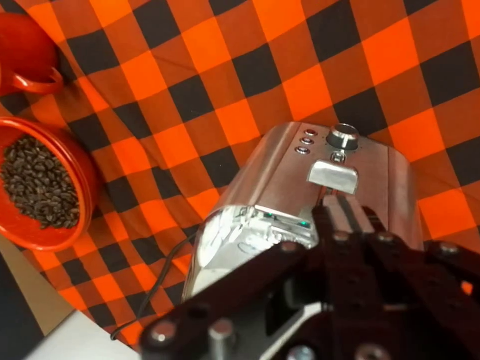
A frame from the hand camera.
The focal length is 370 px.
What's the round knob at (343, 133)'s width? Report lengths in millimetres. Leave out the unit.
25
What's the range from the camera to the round knob at (343, 133)? Report lengths in millimetres. Leave out the unit.
302
